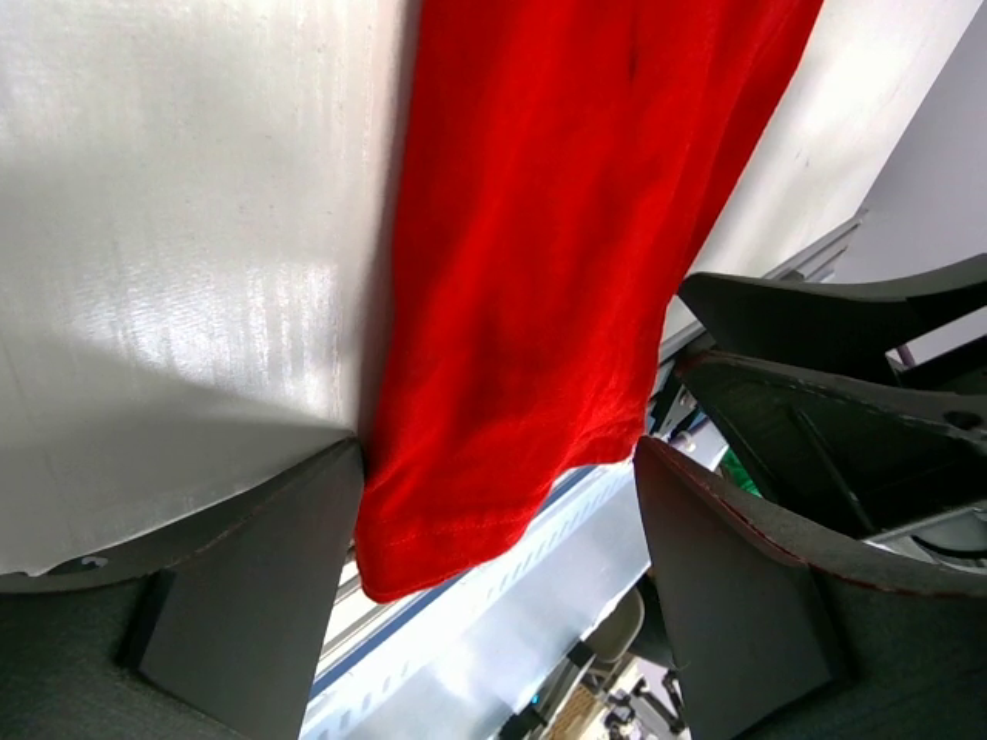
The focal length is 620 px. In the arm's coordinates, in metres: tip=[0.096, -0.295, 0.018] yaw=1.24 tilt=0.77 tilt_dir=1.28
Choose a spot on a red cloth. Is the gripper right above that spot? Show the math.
Red cloth: at (583, 131)
Spot straight below the gripper: (445, 416)
Error right in the image ≈ 0.046 m
Error up in the image ≈ 0.058 m
Image right, in the arm's axes = (cos(yaw), sin(yaw)) = (cos(1.24), sin(1.24)) = (0.325, 0.946)
Image up, in the arm's axes = (-sin(yaw), cos(yaw)) = (-0.946, 0.325)
Move = error right × image right + error up × image up = 0.046 × (0.325, 0.946) + 0.058 × (-0.946, 0.325) = (-0.040, 0.062) m
Goal = tip + move = (0.096, -0.295) + (-0.040, 0.062) = (0.056, -0.233) m
Distance to move = √((-0.040)² + 0.062²) = 0.074 m
Lined up (within 0.02 m)? 0.074 ≥ 0.02, so no
